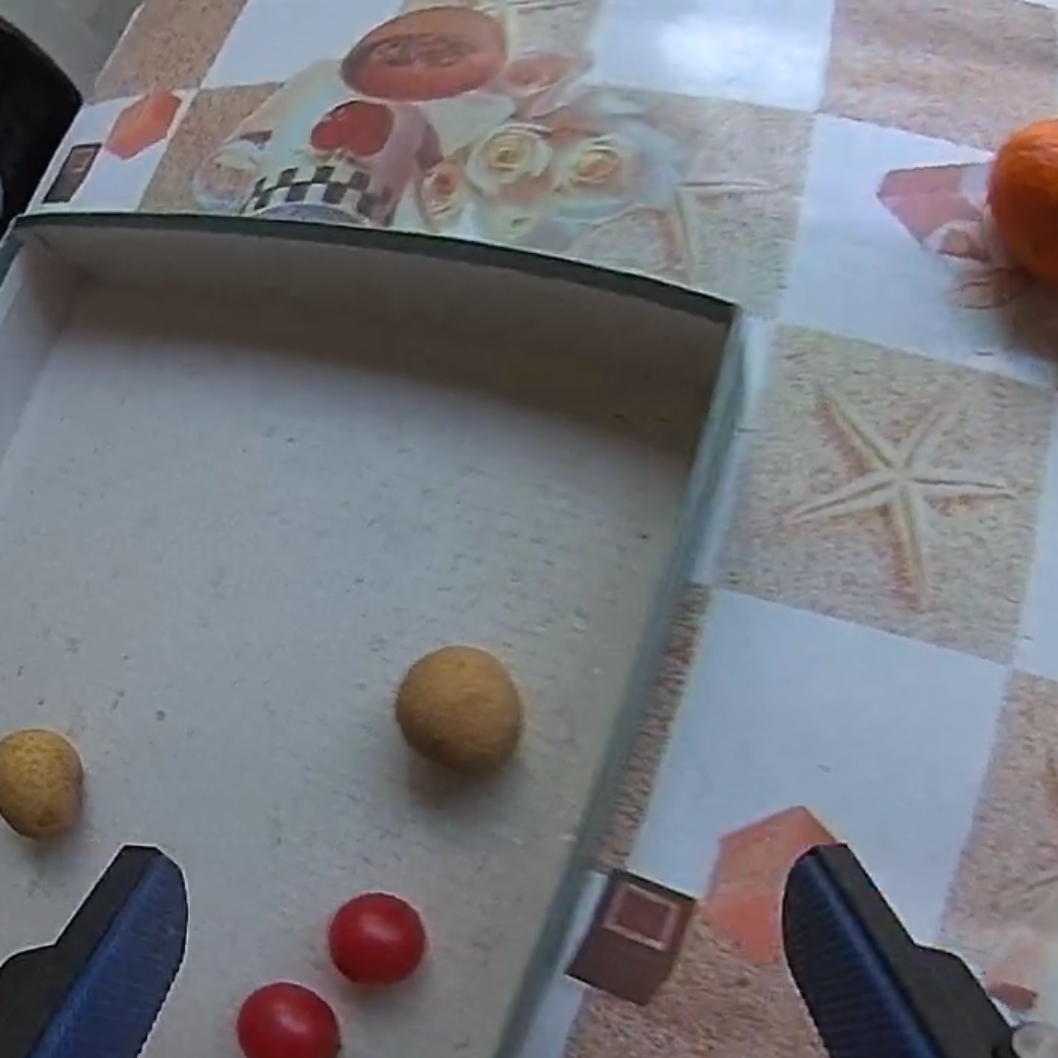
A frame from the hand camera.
Question: What does the red cherry tomato located at (373, 939) measure across (cm)? Digits only.
Answer: 2.0

Question: What's the camera depth reading for the red cherry tomato located at (373, 939) (cm)? Digits only.
Answer: 17.8

